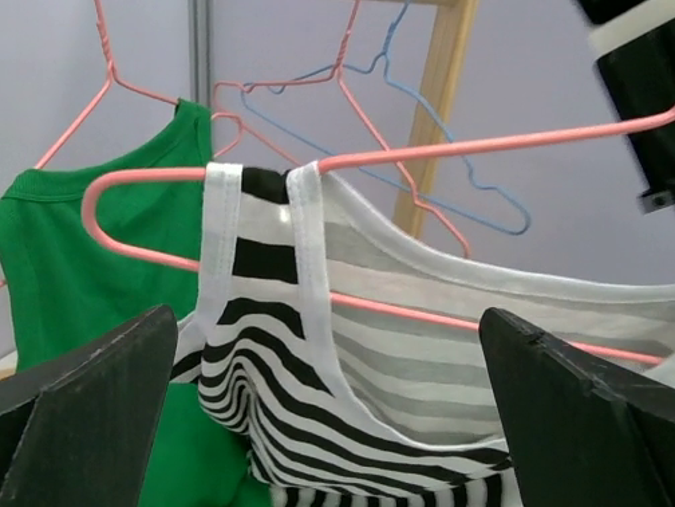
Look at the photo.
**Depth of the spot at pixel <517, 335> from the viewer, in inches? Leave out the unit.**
5.0

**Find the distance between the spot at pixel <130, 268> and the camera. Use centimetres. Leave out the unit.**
48.4

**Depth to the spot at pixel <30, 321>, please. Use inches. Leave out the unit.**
15.3

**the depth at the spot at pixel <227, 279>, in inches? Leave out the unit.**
8.0

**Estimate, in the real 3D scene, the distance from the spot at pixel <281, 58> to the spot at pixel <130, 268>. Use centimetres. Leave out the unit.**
52.5

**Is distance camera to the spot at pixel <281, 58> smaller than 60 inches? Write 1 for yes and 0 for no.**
1

